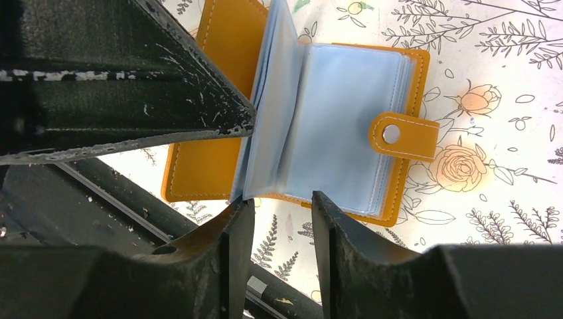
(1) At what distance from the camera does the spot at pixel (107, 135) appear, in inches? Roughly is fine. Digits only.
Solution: 4
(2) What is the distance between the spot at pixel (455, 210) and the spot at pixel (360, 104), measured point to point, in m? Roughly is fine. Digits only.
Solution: 0.08
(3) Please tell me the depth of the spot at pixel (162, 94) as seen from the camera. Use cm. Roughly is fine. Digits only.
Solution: 10
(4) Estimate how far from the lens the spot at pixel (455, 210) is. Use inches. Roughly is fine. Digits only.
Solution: 6
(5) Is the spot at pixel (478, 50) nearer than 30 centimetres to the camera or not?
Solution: Yes
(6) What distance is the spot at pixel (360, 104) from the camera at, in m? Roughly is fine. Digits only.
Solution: 0.17
